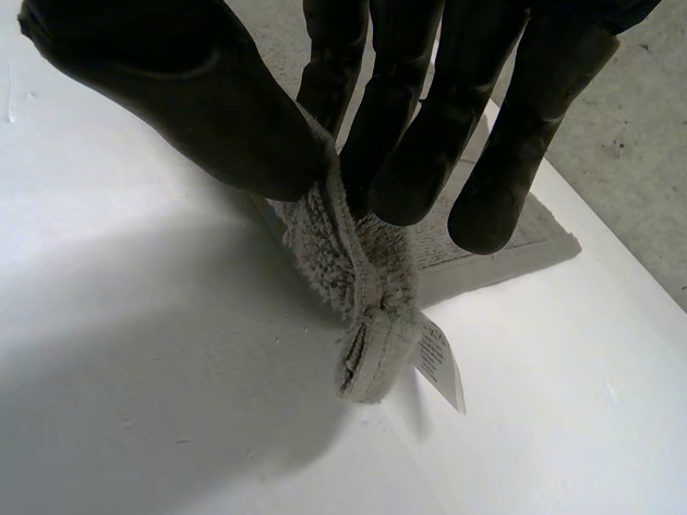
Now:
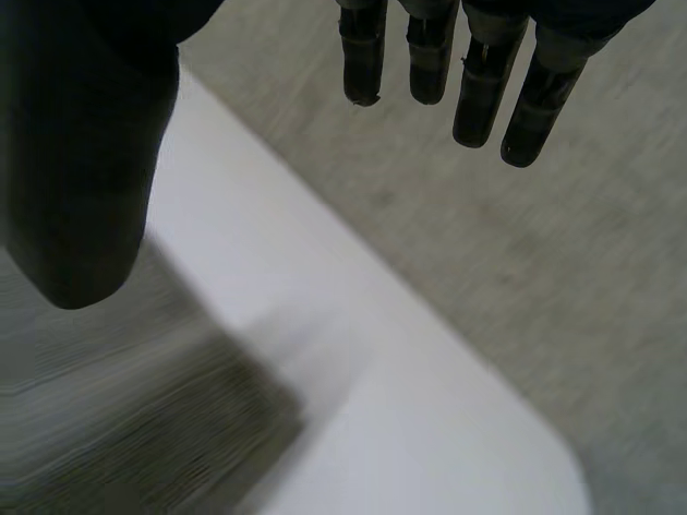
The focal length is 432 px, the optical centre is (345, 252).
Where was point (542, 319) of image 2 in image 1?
out of view
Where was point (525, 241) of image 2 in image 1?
out of view
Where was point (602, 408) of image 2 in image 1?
out of view
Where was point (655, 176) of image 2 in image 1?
out of view
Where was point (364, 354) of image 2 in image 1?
[609, 300]
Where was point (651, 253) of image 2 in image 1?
out of view
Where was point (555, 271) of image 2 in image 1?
out of view
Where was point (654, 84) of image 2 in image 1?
out of view
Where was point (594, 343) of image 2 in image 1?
out of view
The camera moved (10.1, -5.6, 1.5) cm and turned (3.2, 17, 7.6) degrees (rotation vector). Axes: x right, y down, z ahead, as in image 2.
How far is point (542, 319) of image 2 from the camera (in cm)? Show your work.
Same point in image 1: out of view, so can't triangulate
Depth by eye ~ 57.3 cm
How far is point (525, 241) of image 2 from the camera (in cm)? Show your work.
Same point in image 1: out of view, so can't triangulate
Depth by eye ~ 56.4 cm
